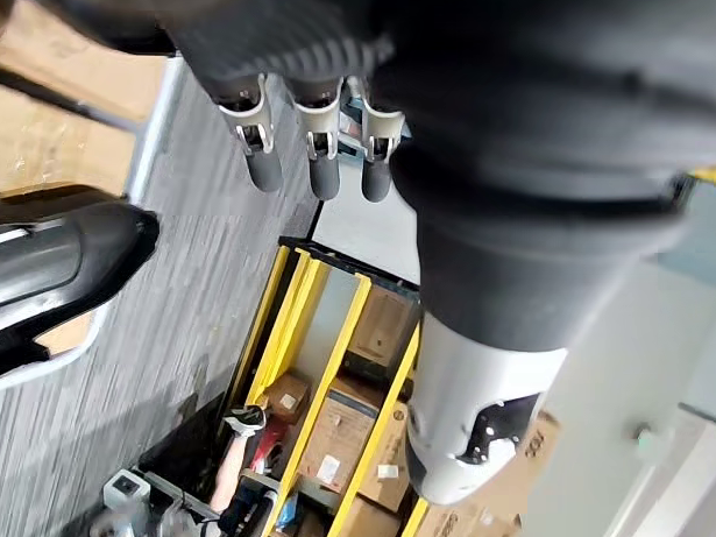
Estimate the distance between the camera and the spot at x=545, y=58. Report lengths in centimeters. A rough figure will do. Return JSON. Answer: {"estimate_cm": 5}
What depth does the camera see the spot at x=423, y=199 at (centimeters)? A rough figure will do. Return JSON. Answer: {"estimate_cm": 7}
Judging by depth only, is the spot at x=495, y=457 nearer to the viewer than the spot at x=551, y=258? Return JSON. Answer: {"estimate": false}
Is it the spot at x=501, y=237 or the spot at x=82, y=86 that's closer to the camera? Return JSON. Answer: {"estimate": "spot at x=501, y=237"}
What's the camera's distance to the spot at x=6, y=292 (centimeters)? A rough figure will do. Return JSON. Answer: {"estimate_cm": 30}
